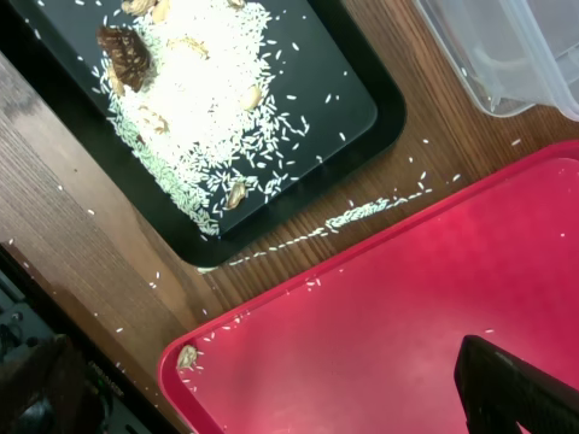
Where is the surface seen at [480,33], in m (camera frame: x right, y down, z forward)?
(0.126, -0.121, 0.263)

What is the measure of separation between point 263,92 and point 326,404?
0.283 meters

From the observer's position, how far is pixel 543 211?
0.309 metres

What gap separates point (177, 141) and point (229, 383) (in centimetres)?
22.5

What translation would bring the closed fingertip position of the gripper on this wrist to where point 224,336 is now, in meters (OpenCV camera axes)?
(-0.052, 0.073, 0.249)

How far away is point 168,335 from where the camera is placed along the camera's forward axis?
13.65 inches

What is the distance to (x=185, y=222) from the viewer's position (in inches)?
11.94

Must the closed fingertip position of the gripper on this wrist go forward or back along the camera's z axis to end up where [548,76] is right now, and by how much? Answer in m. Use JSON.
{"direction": "forward", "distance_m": 0.092}

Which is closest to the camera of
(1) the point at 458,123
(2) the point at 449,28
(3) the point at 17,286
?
(2) the point at 449,28

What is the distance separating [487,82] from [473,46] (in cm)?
2.7

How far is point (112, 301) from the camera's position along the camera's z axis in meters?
0.336

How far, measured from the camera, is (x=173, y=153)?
0.965 feet

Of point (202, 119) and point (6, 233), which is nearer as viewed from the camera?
point (202, 119)

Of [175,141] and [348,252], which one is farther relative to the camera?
[348,252]

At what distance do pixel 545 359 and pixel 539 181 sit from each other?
16.3 cm

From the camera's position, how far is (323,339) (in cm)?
34.4

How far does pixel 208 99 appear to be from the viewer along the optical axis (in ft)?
0.928

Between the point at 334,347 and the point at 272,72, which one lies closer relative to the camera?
the point at 272,72

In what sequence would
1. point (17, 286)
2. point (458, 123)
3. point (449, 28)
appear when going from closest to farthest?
point (449, 28) → point (458, 123) → point (17, 286)

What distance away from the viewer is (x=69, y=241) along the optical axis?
1.046 ft

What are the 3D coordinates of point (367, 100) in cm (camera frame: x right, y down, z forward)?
(5.5, -8.3, 28.4)

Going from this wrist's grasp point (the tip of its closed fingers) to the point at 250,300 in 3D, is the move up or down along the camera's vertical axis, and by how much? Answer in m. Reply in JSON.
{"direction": "down", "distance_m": 0.038}

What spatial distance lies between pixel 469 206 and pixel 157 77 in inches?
9.98

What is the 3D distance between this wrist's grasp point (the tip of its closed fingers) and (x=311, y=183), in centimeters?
21.5

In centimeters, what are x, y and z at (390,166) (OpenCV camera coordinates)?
(7.6, -3.8, 30.1)

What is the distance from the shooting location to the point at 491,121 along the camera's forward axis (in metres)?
0.292

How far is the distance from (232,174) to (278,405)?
223 mm
